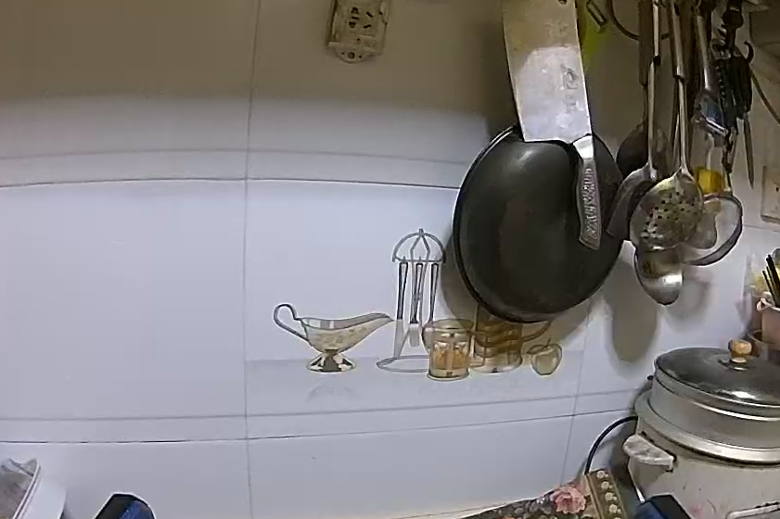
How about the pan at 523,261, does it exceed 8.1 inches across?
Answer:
no
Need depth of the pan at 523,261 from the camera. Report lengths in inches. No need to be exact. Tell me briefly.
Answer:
Roughly 24 inches from the viewpoint.
